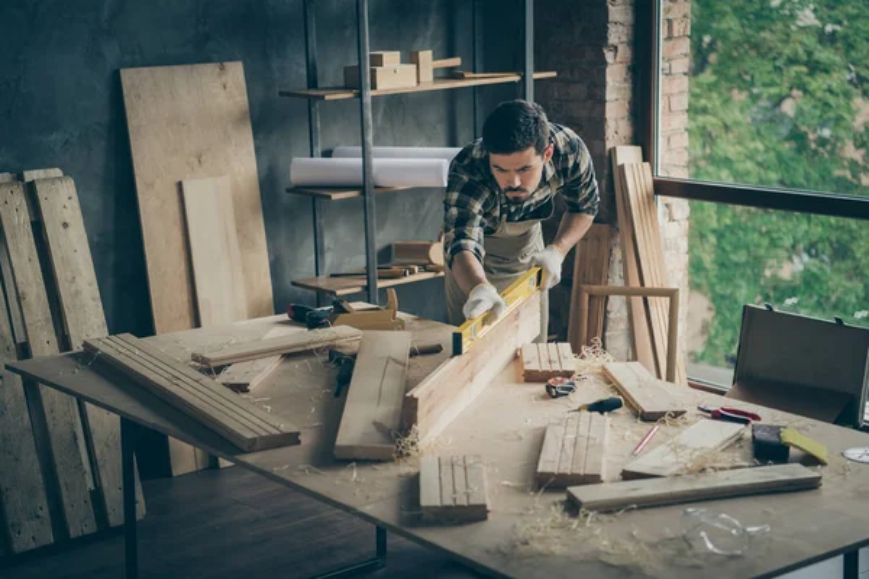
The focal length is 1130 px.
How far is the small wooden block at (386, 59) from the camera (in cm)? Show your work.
Edges: (369, 59), (400, 57)
True size: about 13.5 cm
Size in pixels = sqrt((400 - 369)^2 + (59 - 57)^2) = 31 px
Depth = focal length * true size / size in pixels = 1130 * 13.5 / 31 = 492.1 cm
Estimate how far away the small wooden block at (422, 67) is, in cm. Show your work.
Edges: (421, 50), (421, 84)
True size: about 15.1 cm
Size in pixels = 84 - 50 = 34 px
Depth = focal length * true size / size in pixels = 1130 * 15.1 / 34 = 501.9 cm
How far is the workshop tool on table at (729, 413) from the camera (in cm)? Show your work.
Edges: (697, 408), (761, 419)
True size: about 17.1 cm
Size in pixels = sqrt((761 - 697)^2 + (419 - 408)^2) = 65 px
Depth = focal length * true size / size in pixels = 1130 * 17.1 / 65 = 297.3 cm
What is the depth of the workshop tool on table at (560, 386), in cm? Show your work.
Edges: (545, 387), (576, 387)
True size: about 8.7 cm
Size in pixels = 576 - 545 = 31 px
Depth = focal length * true size / size in pixels = 1130 * 8.7 / 31 = 317.1 cm
